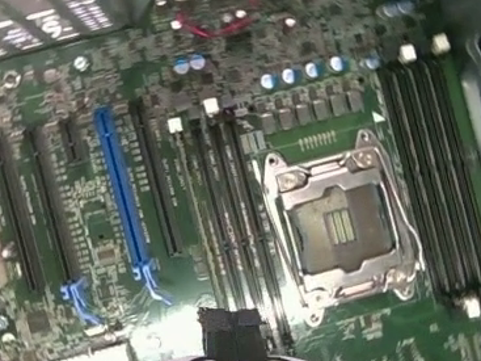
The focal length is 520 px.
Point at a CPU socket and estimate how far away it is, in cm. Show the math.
Pixel: (345, 233)
Opposite edges: (324, 159), (364, 296)
Size in pixels = √((364 - 324)² + (296 - 159)²) = 143 px
Real size ≈ 8.4 cm
Depth = focal length × real size / size in pixels = 520 × 8.4 / 143 = 30.5 cm
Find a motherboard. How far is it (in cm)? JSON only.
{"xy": [150, 173], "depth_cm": 29.4}
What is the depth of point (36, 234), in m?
0.302
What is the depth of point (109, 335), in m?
0.301
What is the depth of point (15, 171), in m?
0.302
